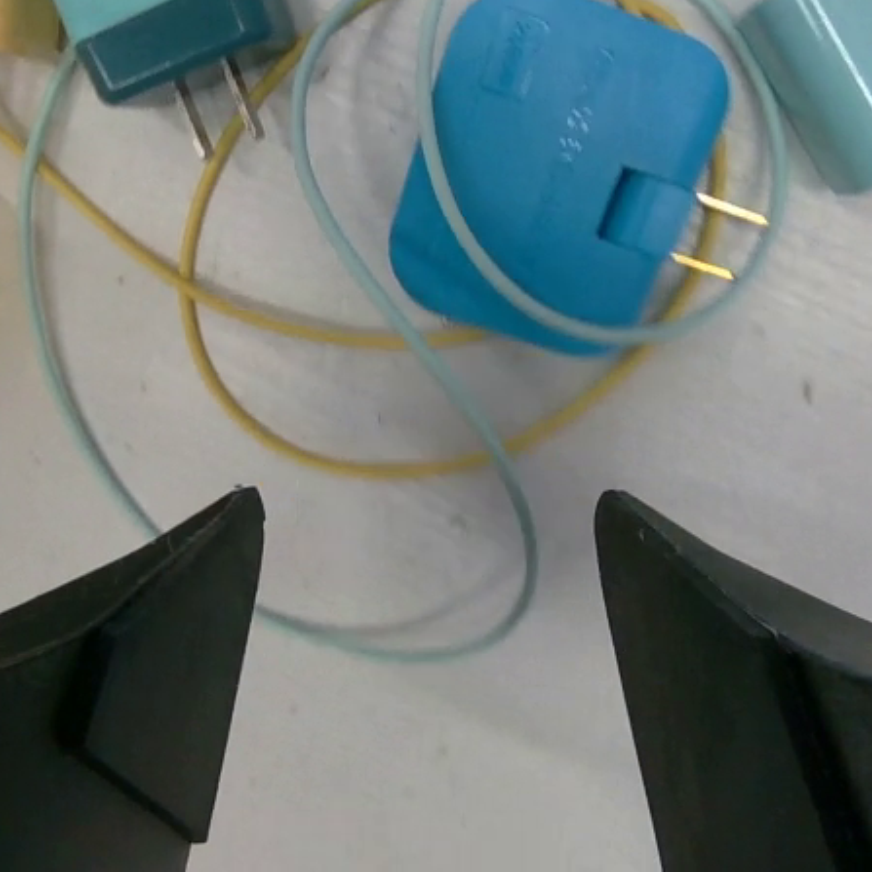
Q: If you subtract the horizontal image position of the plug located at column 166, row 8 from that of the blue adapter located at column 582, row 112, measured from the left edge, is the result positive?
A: yes
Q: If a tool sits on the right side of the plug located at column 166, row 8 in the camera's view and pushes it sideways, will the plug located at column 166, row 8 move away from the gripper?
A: yes
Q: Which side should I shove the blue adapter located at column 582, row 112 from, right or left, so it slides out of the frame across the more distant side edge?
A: right
